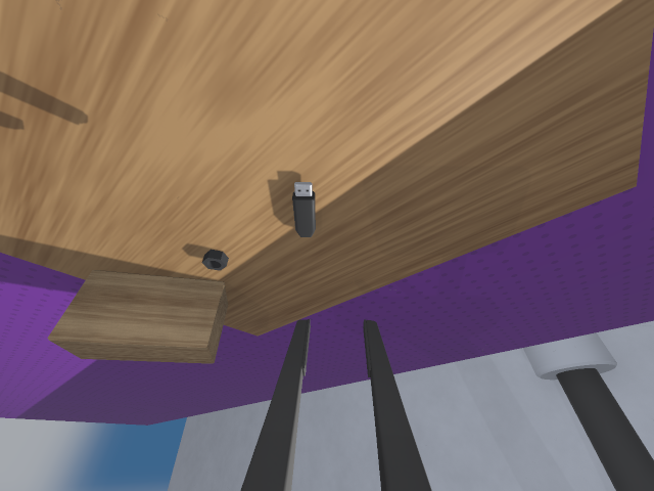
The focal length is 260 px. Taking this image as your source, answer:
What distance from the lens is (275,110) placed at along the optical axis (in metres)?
0.099

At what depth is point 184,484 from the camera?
2.939 ft

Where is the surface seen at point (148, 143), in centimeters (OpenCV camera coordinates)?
(-7.5, -4.2, 10.8)

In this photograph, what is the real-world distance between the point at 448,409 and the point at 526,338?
10.30 inches

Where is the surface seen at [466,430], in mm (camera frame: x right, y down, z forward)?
(242, 321, 451)

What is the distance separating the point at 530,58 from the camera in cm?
8.8

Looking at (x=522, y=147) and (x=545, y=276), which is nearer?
(x=522, y=147)

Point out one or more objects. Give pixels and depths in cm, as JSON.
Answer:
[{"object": "plug", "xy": [304, 209], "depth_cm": 12.8}, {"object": "block", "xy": [143, 318], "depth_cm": 16.5}, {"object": "nut", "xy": [215, 256], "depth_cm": 16.1}]

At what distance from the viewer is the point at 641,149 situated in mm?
117

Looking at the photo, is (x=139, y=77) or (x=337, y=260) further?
(x=337, y=260)

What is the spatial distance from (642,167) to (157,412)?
100.2 cm

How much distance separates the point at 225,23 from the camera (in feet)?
0.259

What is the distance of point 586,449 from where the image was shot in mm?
355

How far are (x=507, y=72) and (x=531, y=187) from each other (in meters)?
0.065

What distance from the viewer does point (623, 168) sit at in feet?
0.401

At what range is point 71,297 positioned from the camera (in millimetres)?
211

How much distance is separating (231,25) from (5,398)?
857mm

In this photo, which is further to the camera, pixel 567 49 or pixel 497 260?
pixel 497 260
